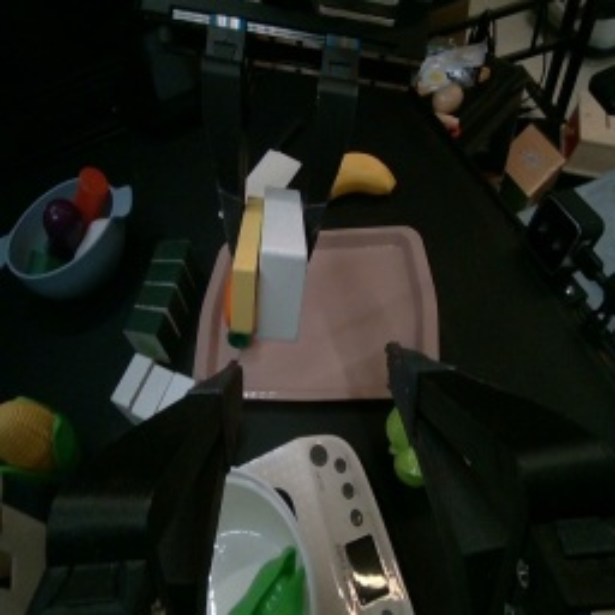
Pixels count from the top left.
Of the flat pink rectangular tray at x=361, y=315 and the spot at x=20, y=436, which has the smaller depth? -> the spot at x=20, y=436
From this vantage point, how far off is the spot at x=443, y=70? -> 76.4 cm
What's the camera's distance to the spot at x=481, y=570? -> 10.0 cm
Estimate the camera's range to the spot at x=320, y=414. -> 31.3 cm
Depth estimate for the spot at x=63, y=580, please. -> 6.7 cm
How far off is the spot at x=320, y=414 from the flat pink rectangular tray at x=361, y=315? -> 8.1 cm
